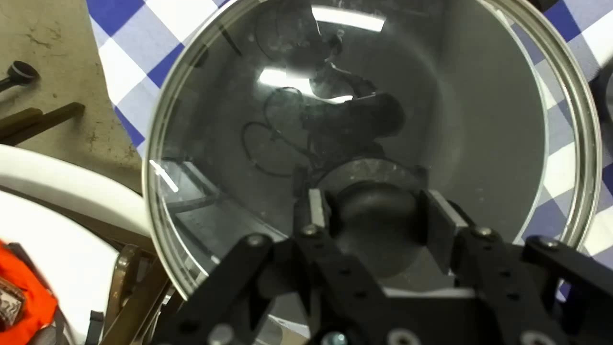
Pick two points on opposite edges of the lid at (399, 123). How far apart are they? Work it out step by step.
Actual size ≈ 24.4 cm
Edge pixels: (146, 156), (590, 99)
Size in the image = √((590 - 146)² + (156 - 99)²) = 448 px
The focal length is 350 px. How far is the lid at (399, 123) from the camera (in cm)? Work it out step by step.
Depth = focal length × actual size / size in the image = 350 × 24.4 / 448 = 19.1 cm
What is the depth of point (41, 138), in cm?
113.6
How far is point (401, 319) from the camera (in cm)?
7.7
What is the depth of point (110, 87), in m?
0.321
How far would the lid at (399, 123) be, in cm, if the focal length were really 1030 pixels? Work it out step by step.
Depth = focal length × actual size / size in the image = 1030 × 24.4 / 448 = 56.1 cm
